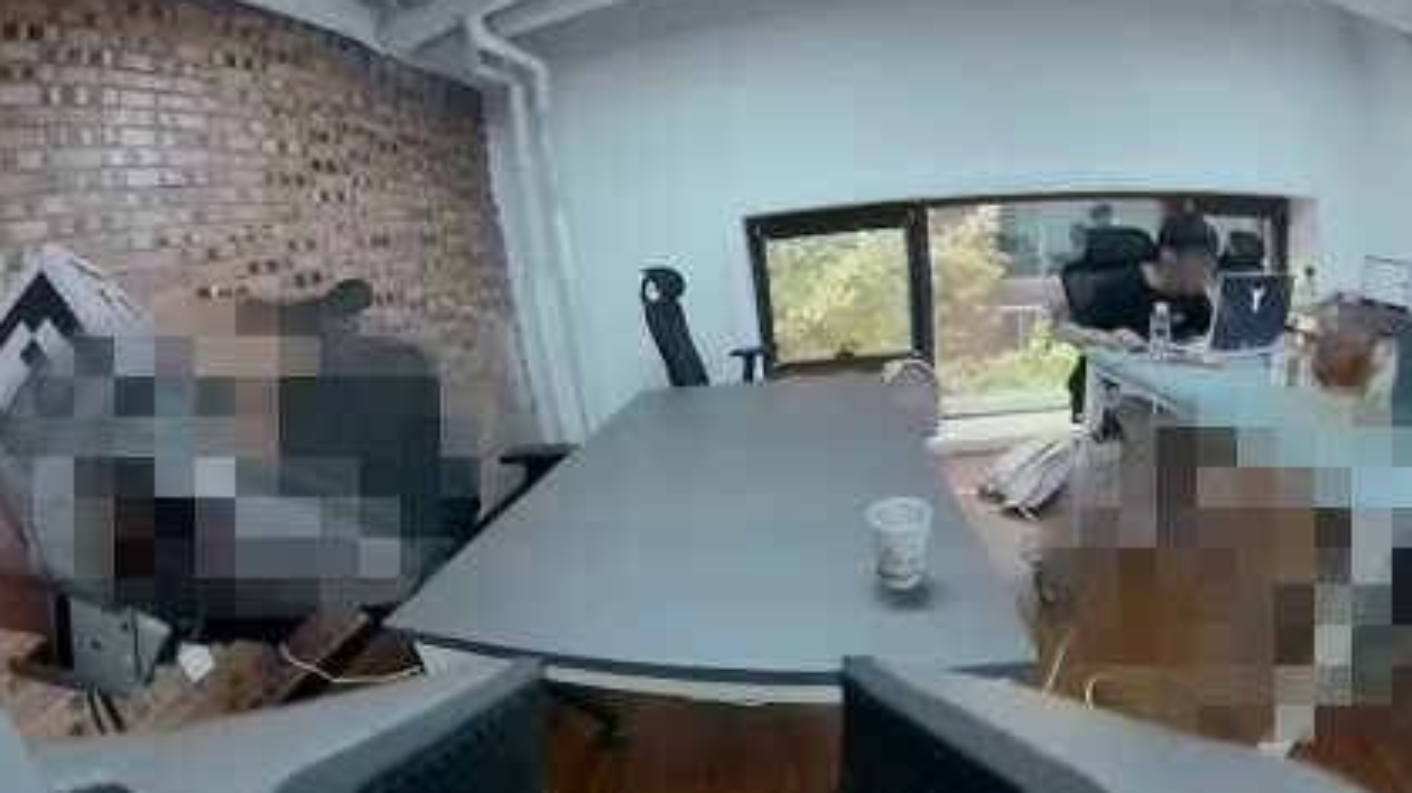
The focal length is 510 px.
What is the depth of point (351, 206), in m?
1.646
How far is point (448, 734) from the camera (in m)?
0.068
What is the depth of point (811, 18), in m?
2.050
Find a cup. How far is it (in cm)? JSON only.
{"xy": [889, 542], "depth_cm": 53.5}
